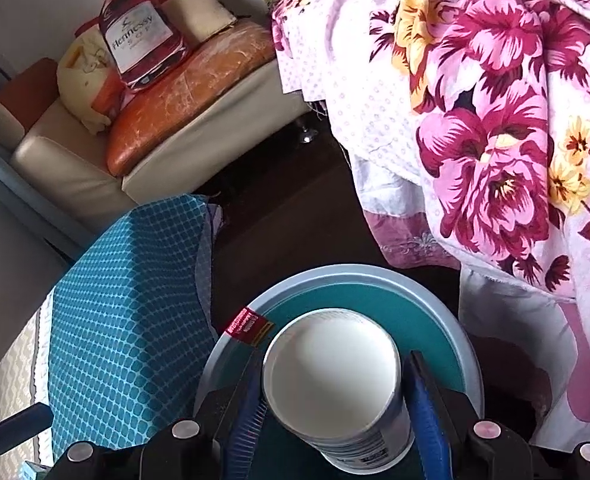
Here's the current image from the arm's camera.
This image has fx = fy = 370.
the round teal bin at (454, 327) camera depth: 8.9 inches.
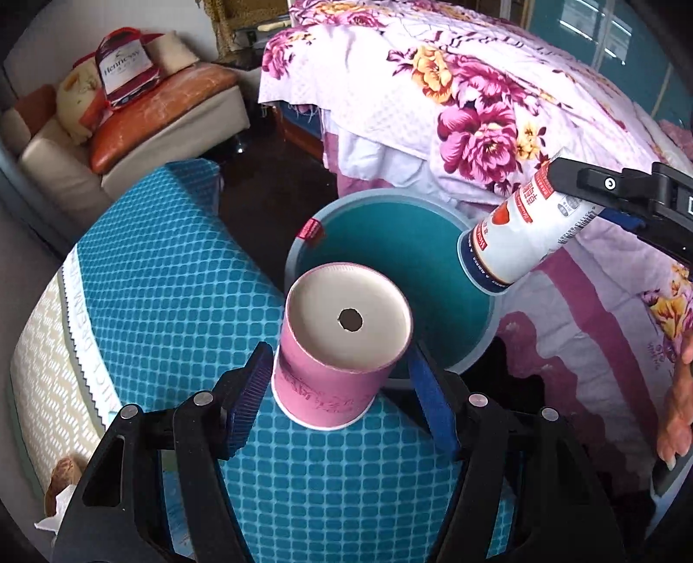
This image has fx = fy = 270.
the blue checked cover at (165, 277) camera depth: 8.6 inches.
